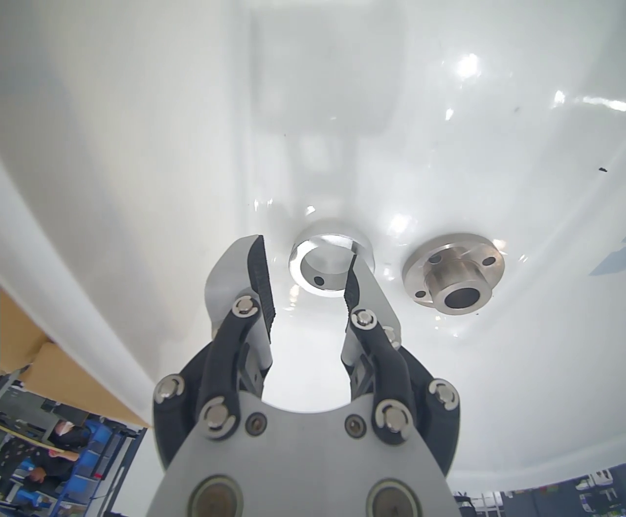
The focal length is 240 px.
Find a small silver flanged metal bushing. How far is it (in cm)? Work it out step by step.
Position in the image: (453, 273)
Edges: (437, 310), (467, 234)
Apparent size = √((467 - 437)² + (310 - 234)²) = 82 px
True size ≈ 4.6 cm
Distance from the camera = focal length × true size / apparent size = 240 × 4.6 / 82 = 13.5 cm
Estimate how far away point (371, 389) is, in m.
0.071
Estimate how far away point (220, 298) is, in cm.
9.8
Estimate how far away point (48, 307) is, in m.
0.110
